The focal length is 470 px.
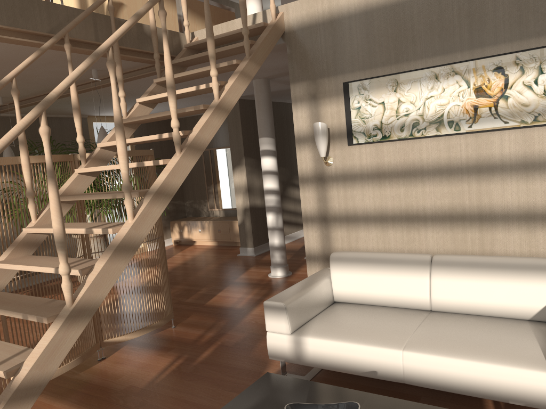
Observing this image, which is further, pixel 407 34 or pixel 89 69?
pixel 89 69

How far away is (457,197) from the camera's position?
3.34 meters

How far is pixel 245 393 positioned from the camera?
240 centimetres

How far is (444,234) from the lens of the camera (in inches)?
135

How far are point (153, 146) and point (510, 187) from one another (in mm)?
6767

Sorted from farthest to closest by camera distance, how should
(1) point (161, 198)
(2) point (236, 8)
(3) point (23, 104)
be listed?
(2) point (236, 8) > (3) point (23, 104) > (1) point (161, 198)

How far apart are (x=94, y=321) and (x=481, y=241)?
117 inches

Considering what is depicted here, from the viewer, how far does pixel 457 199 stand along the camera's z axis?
3343 mm

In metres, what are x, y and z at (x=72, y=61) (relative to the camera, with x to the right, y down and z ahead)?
(-1.76, -1.26, 4.16)

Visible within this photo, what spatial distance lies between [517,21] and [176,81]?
8.35ft

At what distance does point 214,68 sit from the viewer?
10.3 ft

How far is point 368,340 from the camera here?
8.86ft

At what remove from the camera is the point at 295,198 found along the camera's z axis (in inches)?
327

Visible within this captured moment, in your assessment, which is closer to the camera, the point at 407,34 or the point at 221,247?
the point at 407,34

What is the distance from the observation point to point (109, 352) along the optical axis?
3.92 m

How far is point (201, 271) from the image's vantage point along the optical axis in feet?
21.3

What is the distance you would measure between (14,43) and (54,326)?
2.06 meters

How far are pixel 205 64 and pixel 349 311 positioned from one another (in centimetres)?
267

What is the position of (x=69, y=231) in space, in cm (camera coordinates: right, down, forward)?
(-116, 15, 270)

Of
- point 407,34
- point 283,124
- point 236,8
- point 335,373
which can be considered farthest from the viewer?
point 236,8

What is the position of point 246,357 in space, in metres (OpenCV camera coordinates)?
(-0.20, 1.15, 3.56)

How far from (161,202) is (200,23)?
4.18m

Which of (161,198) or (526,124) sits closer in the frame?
(161,198)
